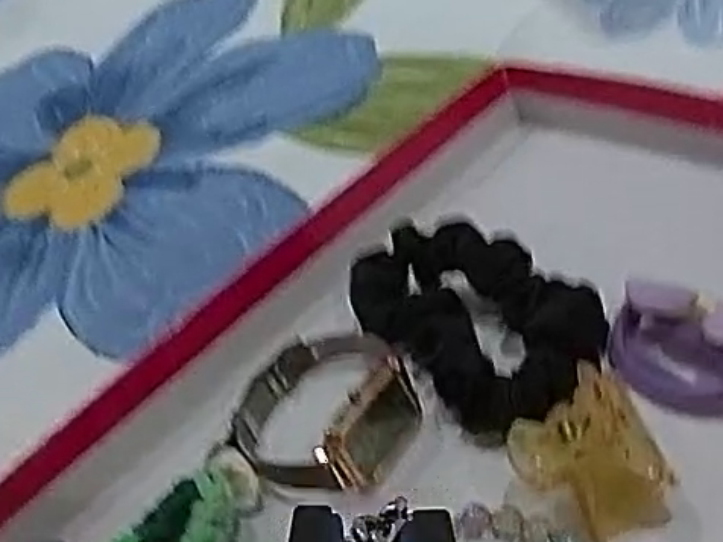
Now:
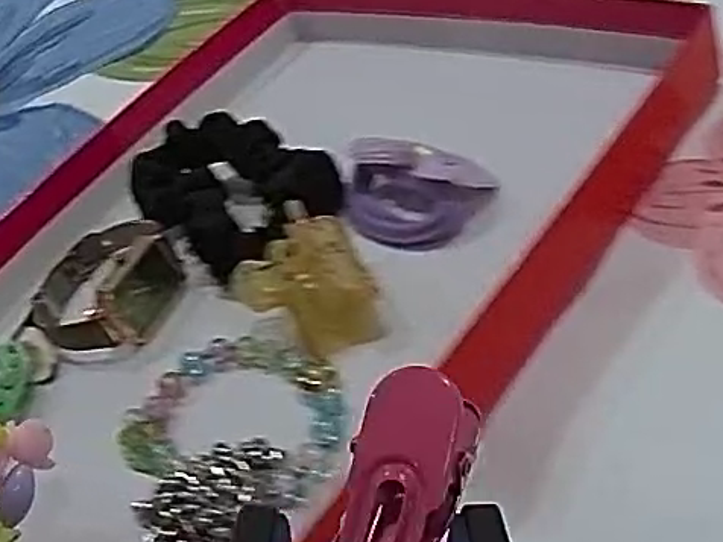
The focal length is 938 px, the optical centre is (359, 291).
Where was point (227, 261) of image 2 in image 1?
[483, 411]
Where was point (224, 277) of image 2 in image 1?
[474, 424]
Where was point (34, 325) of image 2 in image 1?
[235, 447]
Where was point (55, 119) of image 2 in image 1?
[241, 187]
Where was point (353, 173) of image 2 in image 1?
[619, 313]
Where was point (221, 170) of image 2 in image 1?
[454, 283]
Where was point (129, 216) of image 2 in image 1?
[346, 326]
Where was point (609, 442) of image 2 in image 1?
out of view
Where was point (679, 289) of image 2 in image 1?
out of view
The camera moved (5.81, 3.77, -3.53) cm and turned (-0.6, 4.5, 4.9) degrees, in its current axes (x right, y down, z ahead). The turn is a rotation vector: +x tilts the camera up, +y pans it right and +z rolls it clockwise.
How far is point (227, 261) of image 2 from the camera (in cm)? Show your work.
Match in image 1: (483, 411)
Lens distortion: small
Without the rotation = (483, 411) rotated by (0.6, -4.5, -4.9) degrees = (418, 392)
Parallax in x = 418 − 227 = 191 px
Pixels from centre = 418 − 359 = 59 px
Depth = (focal length × move right − pixels from centre × move ahead) ÷ parallax = (938 × 5.81 − 59 × (-3.53)) ÷ 191 = (5449.78 − (-208.27)) ÷ 191 = 5658.05 ÷ 191 = 29.6 cm
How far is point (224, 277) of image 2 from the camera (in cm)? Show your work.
Match in image 1: (474, 424)
Lens distortion: small
Without the rotation = (474, 424) rotated by (0.6, -4.5, -4.9) degrees = (410, 406)
Parallax in x = 410 − 224 = 186 px
Pixels from centre = 410 − 359 = 51 px
Depth = (focal length × move right − pixels from centre × move ahead) ÷ parallax = (938 × 5.81 − 51 × (-3.53)) ÷ 186 = (5449.78 − (-180.03)) ÷ 186 = 5629.81 ÷ 186 = 30.3 cm
